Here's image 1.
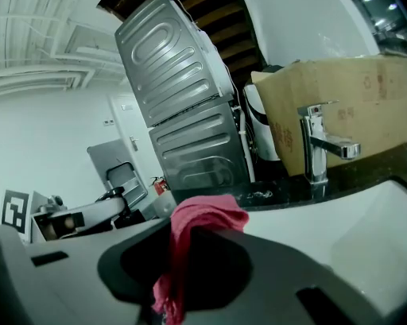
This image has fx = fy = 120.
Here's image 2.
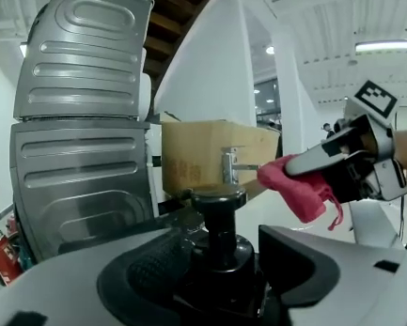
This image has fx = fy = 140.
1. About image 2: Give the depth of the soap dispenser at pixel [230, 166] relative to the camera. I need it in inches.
About 18.3 in from the camera.
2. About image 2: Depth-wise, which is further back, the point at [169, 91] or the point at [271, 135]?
The point at [169, 91] sits farther back.
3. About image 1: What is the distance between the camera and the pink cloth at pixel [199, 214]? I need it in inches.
Roughly 3.7 in.
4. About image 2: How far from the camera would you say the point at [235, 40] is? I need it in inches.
I'd say 39.8 in.
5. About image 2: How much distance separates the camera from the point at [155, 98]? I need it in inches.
It's 84.1 in away.
